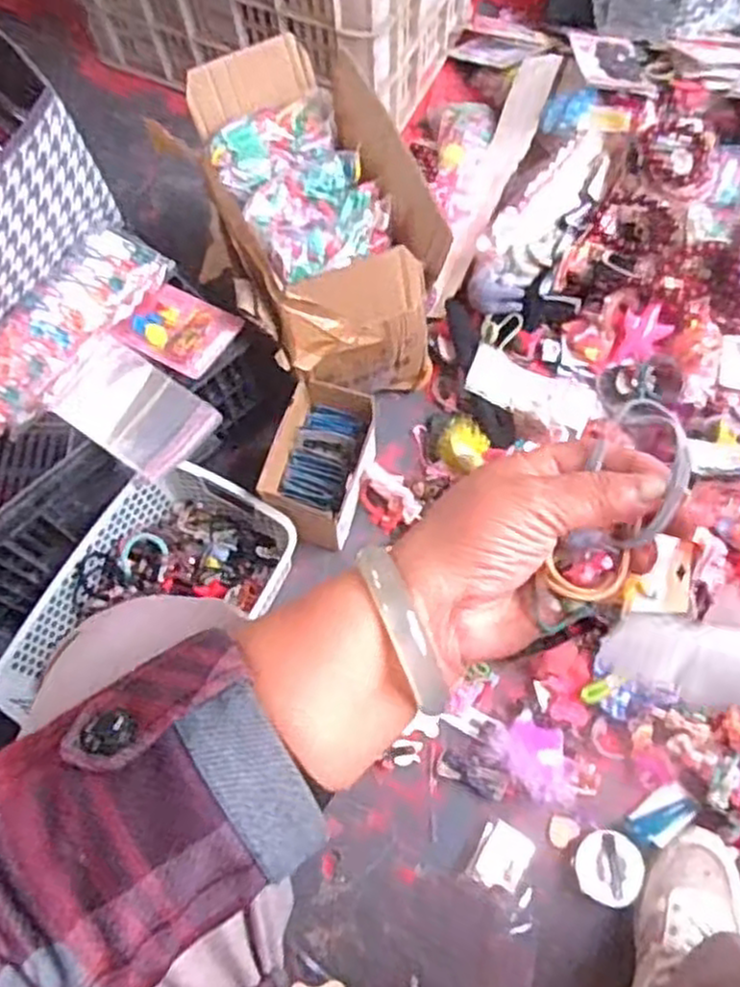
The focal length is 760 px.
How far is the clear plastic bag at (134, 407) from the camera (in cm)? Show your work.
Edge pixels: (70, 365), (194, 452)
True span ≈ 14.5 cm
Apparent span = √((194 − 70)² + (452 − 365)²) = 151 px
Distance = focal length × true span / apparent span = 760 × 14.5 / 151 = 73.0 cm
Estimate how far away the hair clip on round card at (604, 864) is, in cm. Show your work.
Edge pixels: (609, 830), (609, 908)
True span ≈ 7.5 cm
Apparent span = 908 − 830 = 78 px
Distance = focal length × true span / apparent span = 760 × 7.5 / 78 = 73.1 cm
